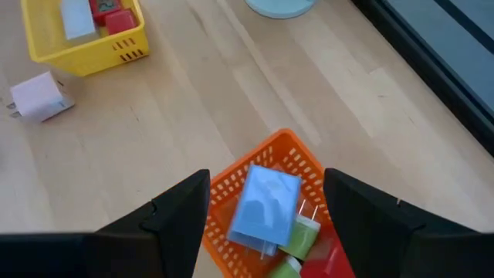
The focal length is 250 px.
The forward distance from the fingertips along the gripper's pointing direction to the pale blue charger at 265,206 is 0.07 m.
